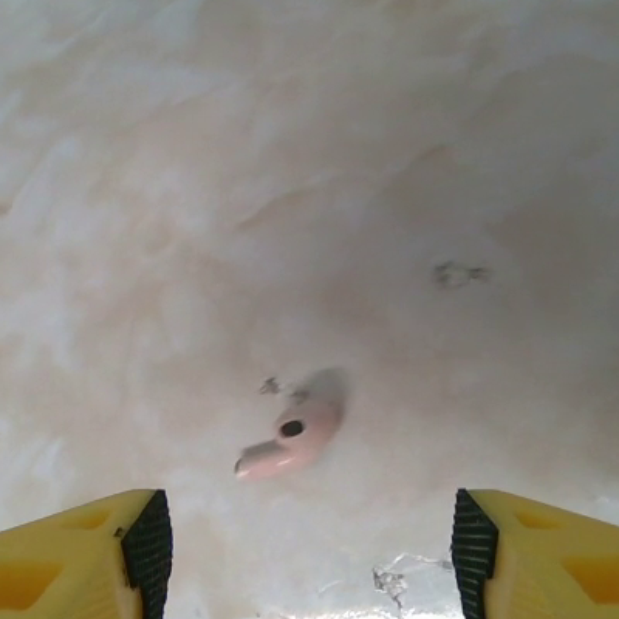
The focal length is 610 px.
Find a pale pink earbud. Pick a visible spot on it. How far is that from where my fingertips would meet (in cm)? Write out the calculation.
Where the fingertips would meet: at (313, 519), depth: about 9.3 cm
Pale pink earbud: at (311, 421), depth: about 15.5 cm
Ahead = object depth - fingertip depth = 15.5 - 9.3 = 6.2 cm
Right of the fingertips: about 0.0 cm
Down from the fingertips: about -0.2 cm
Straight-line distance = sqrt(ahead^2 + right^2 + down^2) = sqrt(6.2^2 + 0.0^2 + (-0.2)^2) = 6.2 cm
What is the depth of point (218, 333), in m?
0.166
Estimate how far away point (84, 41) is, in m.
0.181
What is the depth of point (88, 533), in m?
0.075
